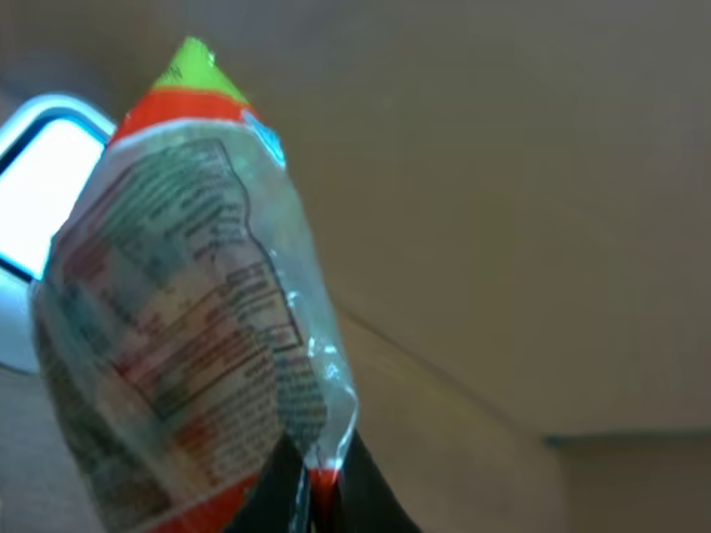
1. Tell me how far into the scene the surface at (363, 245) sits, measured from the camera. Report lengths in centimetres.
41.2 cm.
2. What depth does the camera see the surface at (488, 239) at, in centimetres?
38.7 cm.
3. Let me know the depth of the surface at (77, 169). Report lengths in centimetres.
23.2 cm.
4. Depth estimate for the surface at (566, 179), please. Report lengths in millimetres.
329 mm.
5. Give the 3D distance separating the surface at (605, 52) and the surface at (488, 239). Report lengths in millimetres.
160 mm.
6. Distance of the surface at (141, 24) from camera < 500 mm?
Yep.
